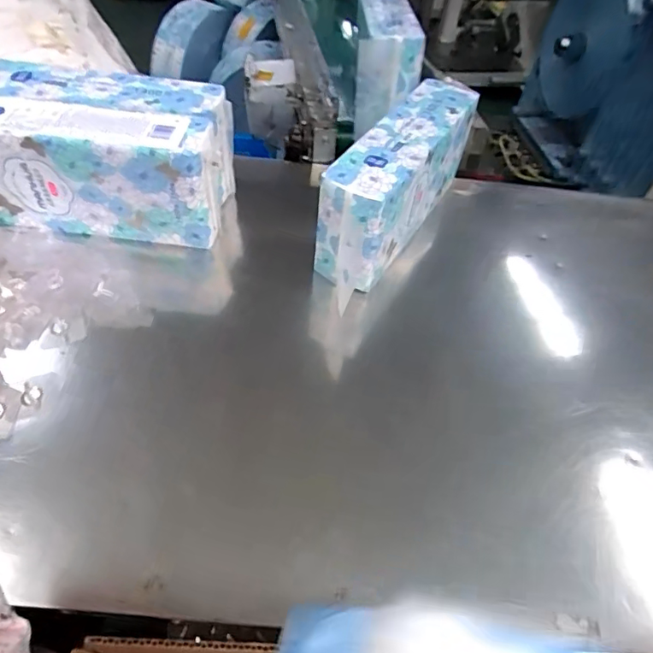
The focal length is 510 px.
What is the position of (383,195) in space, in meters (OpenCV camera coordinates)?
(0.066, -0.153, 0.593)

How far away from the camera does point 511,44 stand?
235.5 centimetres

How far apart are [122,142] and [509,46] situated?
2358mm

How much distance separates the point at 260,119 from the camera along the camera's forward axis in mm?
1152

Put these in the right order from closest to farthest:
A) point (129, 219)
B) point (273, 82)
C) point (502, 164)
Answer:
point (129, 219), point (273, 82), point (502, 164)

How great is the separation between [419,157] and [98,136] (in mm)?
393

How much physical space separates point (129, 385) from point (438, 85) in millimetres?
619

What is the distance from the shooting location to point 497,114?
221.6cm

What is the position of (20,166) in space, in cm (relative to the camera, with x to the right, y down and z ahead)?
(-38.1, -20.0, 63.4)

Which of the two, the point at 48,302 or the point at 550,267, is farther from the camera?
the point at 550,267

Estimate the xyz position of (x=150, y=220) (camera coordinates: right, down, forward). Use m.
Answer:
(-0.243, -0.146, 0.704)

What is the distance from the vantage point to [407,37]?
77.3 centimetres

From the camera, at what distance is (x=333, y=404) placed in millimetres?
677

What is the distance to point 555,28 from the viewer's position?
69.04 inches

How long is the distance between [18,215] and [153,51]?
4.612ft

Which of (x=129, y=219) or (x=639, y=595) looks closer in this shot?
(x=639, y=595)

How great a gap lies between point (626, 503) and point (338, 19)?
165.6 cm

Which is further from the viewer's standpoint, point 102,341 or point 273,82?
point 273,82

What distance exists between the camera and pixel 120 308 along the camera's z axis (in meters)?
0.67

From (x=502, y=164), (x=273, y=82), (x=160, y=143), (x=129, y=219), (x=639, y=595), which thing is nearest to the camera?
(x=639, y=595)

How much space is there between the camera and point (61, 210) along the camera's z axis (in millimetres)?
696

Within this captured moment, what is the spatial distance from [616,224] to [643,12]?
36.22 inches

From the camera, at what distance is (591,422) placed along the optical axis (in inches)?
24.37
